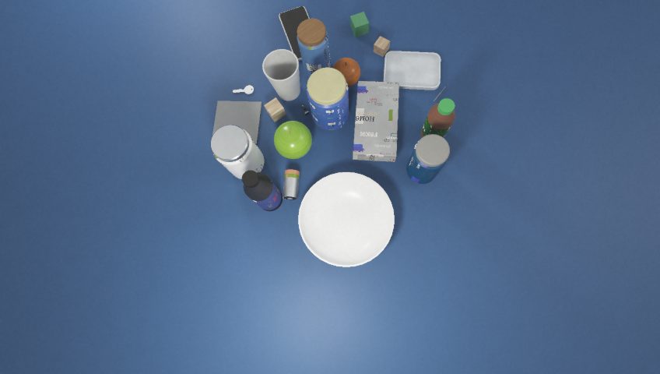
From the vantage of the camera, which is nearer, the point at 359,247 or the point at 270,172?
the point at 359,247

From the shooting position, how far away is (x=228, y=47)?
930 millimetres

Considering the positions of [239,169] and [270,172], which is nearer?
[239,169]

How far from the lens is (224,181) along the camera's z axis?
836mm

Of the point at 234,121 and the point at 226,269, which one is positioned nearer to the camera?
the point at 226,269

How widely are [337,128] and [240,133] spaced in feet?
0.753

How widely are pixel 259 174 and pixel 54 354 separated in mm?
581

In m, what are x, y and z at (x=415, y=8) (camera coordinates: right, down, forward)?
(0.216, -0.451, 0.924)

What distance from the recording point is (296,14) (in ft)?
3.062

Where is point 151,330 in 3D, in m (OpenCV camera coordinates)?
(-0.372, 0.299, 0.760)

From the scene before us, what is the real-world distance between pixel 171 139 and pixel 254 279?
391mm

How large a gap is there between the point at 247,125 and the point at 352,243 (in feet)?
1.225

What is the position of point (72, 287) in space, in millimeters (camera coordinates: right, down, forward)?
(-561, 218, 795)

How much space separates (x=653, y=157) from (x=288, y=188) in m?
0.790

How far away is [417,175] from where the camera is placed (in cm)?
75.7

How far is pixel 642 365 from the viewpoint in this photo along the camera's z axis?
68.5cm

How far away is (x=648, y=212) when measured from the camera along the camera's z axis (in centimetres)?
75.6

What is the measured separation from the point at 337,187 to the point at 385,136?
0.502 ft

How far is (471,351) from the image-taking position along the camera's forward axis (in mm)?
710

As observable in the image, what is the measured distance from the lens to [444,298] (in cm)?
73.9

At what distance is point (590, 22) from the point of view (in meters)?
0.881
